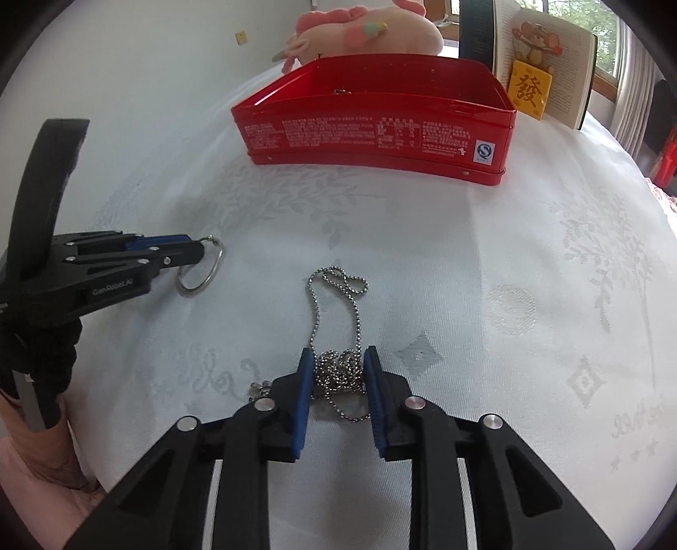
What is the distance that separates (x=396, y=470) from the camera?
0.092 meters

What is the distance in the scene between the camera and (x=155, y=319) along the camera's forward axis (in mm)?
158

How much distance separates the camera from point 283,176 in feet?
0.701

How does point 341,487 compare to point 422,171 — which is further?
point 422,171

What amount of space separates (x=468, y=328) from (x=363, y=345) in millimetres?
55

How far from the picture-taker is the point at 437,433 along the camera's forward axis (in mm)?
61

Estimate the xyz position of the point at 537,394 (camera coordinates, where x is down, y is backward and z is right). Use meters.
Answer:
(0.053, -0.093, 0.099)

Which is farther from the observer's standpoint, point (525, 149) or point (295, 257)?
point (525, 149)

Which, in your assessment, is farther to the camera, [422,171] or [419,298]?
[422,171]

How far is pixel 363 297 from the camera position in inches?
5.52

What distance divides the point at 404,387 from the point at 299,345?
0.208 feet

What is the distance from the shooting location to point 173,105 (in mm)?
613

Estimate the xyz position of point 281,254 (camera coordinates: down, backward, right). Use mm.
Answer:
(-22, -166, -37)

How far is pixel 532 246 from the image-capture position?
0.136 meters

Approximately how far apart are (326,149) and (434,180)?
0.094 m

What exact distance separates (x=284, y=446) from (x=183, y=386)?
10.5 cm

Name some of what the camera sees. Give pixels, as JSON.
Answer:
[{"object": "silver ball chain", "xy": [339, 326]}]

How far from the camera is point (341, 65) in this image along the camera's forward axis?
28.3 centimetres
